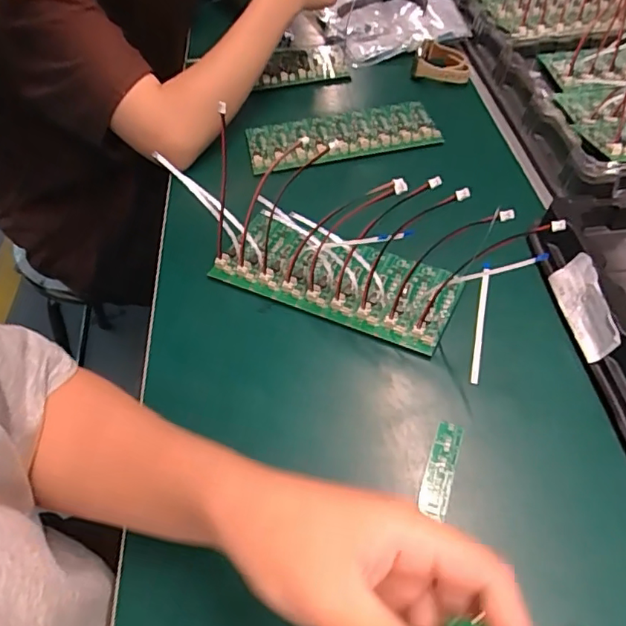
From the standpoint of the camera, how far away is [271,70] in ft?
2.157

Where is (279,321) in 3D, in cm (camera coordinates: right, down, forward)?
(-2.6, 0.7, 42.6)

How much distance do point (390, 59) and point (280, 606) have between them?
63.9 cm

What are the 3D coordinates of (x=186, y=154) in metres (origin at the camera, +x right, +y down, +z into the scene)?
(-0.126, -0.159, 0.544)

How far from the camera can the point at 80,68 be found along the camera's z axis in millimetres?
509

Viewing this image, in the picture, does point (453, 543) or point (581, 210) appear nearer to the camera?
point (453, 543)

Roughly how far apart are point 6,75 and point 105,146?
0.117 meters

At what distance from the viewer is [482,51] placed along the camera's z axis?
65.3 centimetres

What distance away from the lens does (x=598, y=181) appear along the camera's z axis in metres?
0.461

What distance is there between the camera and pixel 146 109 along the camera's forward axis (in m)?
0.531

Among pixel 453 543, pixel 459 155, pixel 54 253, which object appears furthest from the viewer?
pixel 54 253

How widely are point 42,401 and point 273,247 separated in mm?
228

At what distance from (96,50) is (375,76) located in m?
0.313

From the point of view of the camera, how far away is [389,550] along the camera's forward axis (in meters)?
0.201

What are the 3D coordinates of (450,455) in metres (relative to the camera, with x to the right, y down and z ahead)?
(0.086, 0.089, 0.339)

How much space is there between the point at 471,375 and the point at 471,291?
7.0cm

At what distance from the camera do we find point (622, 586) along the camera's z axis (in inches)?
11.80

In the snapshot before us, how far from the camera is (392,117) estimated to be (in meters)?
0.575

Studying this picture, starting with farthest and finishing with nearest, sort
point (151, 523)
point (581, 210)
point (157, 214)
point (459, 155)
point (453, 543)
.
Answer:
point (157, 214)
point (459, 155)
point (581, 210)
point (151, 523)
point (453, 543)

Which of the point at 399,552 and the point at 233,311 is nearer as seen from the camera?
the point at 399,552

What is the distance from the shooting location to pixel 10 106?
1.897ft

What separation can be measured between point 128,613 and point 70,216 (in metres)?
0.527

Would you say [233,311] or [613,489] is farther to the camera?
[233,311]
